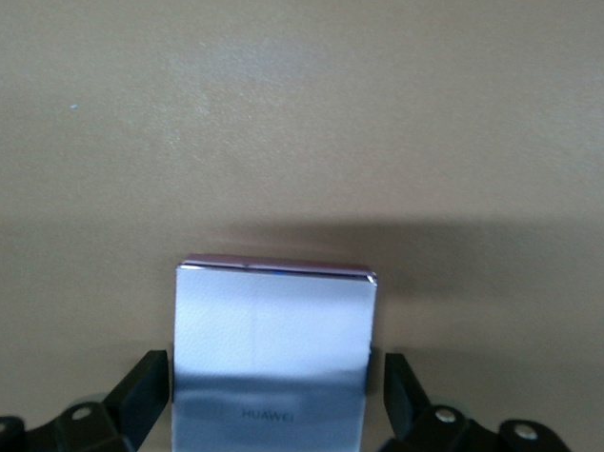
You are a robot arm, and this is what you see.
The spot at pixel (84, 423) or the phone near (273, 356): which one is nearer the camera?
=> spot at pixel (84, 423)
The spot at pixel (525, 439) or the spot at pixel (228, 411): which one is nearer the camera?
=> spot at pixel (525, 439)
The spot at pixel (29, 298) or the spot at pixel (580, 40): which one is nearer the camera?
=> spot at pixel (580, 40)
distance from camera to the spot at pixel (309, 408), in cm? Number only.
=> 14.0
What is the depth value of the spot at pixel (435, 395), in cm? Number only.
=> 15.4
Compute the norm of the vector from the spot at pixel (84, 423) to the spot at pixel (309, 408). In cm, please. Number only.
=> 7.5
